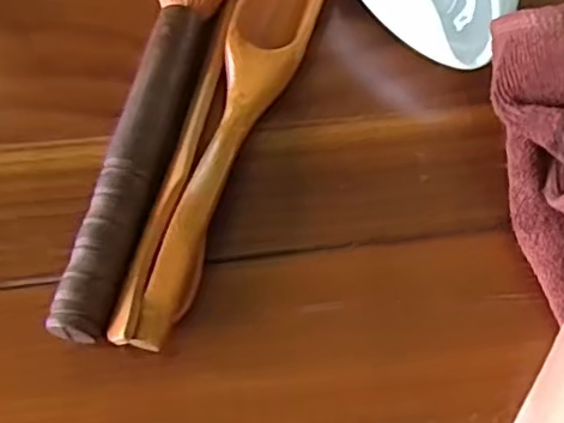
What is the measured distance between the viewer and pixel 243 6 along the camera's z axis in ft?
0.867

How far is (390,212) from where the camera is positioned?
0.239 metres

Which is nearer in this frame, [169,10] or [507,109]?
[507,109]

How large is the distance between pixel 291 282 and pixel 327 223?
24mm

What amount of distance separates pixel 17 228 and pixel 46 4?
0.314ft

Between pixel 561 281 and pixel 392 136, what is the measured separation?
0.254 ft

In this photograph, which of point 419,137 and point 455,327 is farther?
point 419,137

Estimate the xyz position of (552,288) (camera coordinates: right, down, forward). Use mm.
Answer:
(85, 24, 214)

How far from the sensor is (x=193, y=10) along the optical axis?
0.868 feet

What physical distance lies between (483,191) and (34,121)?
16.3cm

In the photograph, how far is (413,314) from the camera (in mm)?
221

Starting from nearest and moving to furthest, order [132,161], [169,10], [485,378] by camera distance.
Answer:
1. [485,378]
2. [132,161]
3. [169,10]

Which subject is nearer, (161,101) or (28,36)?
(161,101)

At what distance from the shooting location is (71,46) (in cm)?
27.9

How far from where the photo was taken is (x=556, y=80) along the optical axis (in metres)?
0.218

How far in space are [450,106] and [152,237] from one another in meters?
0.119

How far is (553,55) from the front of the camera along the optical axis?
0.697ft

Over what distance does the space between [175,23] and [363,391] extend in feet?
0.478

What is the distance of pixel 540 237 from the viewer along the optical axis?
0.216 metres

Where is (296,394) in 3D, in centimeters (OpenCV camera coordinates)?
(0.5, 5.6, 21.2)

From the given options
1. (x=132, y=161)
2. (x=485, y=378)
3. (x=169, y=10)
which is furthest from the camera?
(x=169, y=10)

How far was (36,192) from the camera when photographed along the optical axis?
0.255 meters

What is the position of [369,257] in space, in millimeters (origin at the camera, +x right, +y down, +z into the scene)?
(29, 15, 231)
